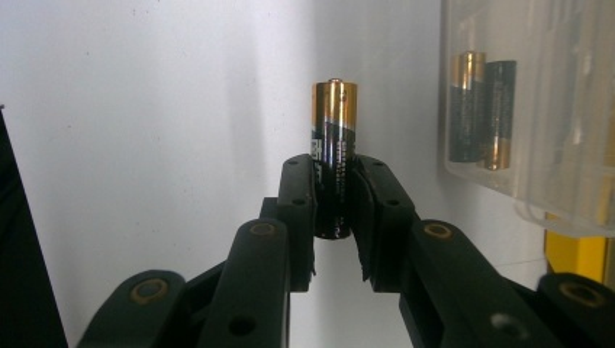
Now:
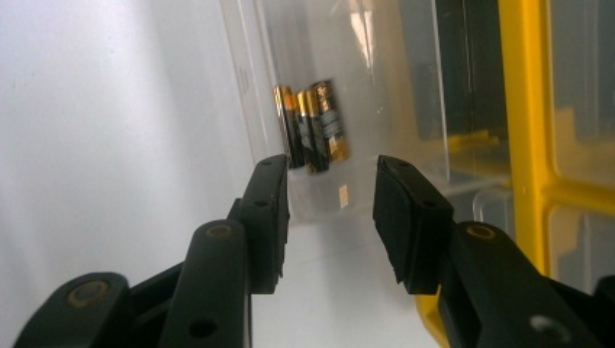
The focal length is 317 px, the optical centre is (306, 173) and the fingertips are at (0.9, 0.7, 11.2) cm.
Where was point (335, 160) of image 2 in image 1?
[497, 165]
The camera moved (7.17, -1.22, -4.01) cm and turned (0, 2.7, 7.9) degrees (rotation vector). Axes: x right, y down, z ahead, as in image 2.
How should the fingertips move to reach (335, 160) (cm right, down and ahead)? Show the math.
Match in image 1: (497, 165)
Lens distortion: small
Corrected for the turn = (497, 165) rotated by (0, -2.7, -7.9) degrees = (474, 141)
Shift in x = 474 - 335 = 139 px
Pixels from centre = 474 - 306 = 168 px
Depth = (focal length * move right - pixels from centre * move ahead) / shift = (317 * 7.17 - 168 * (-4.01)) / 139 = (2272.89 - (-673.68)) / 139 = 2946.57 / 139 = 21.2 cm
Right of the camera = (x - centre x) * depth / focal length = (335 - 306) * 21.2 / 317 = 1.9 cm
Down from the camera = (y - centre y) * depth / focal length = (160 - 173) * 21.2 / 317 = -0.9 cm
From the fingertips = (right, down, depth) - fingertips = (1.9, -0.9, 21.2) - (0.9, 0.7, 11.2) = (1.0, -1.6, 10.0) cm
Would closing now pinch that exact spot? no
